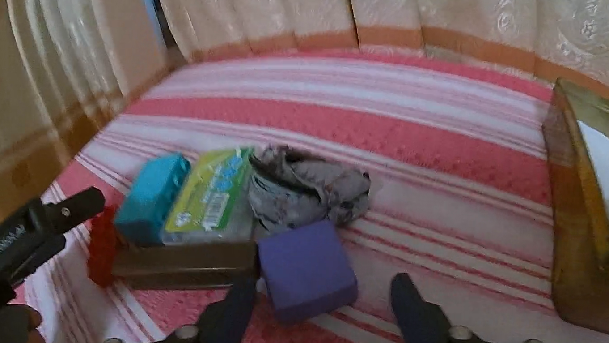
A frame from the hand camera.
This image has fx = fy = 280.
Q1. Determine the physical width of the purple cube at [309, 276]. Answer in inches. Number only.
A1. 1.5

Q2. How far off is the purple cube at [309, 276] from whoever took this picture in inches? Number only.
A2. 4.7

